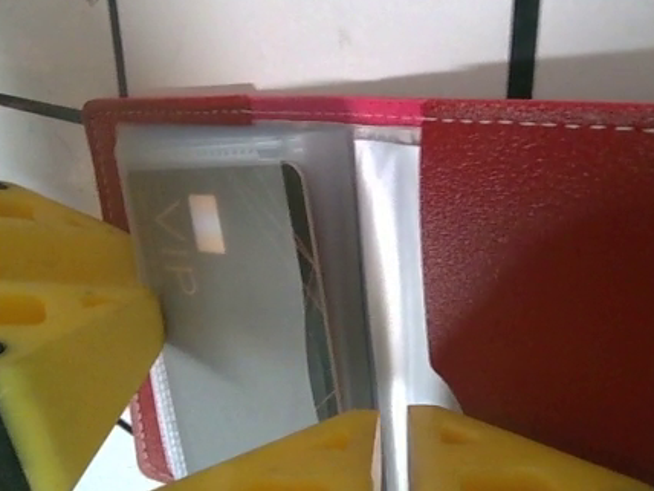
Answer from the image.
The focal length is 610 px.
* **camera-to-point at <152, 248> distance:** 0.129 m
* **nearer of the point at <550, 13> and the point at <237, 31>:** the point at <550, 13>
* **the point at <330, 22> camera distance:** 0.098 m
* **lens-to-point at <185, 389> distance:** 0.135 m
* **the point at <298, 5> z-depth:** 0.101 m
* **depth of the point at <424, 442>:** 0.077 m
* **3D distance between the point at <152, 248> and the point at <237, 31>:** 0.048 m
